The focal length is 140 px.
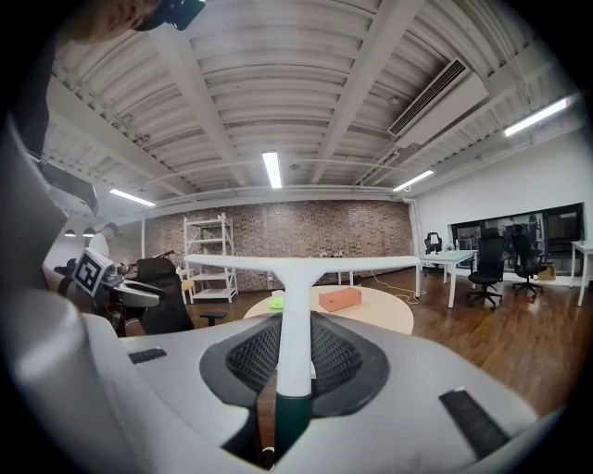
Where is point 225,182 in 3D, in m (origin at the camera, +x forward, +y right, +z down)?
(3.270, -1.872, -1.431)

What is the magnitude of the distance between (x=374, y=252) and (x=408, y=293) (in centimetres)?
167.0

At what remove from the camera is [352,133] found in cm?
194.6

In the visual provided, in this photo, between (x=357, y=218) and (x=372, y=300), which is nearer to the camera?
(x=372, y=300)

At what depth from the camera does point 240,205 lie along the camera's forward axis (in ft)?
11.139

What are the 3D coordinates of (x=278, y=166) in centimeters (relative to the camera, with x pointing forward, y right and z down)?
(188.2, -27.2, -103.7)

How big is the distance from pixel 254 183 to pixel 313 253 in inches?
94.03

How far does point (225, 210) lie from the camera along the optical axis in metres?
3.342

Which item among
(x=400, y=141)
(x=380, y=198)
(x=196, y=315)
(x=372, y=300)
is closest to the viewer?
(x=372, y=300)

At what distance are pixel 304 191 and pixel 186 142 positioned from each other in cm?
277.6

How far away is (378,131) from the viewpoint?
1.829m

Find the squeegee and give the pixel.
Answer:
(295,305)

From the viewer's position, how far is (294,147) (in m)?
2.315

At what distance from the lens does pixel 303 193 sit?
3584 millimetres

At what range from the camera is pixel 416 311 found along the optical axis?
5.129ft

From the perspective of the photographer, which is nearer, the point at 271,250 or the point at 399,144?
the point at 399,144

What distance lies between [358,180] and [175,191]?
175.46 inches

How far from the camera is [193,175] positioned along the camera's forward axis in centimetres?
261.8
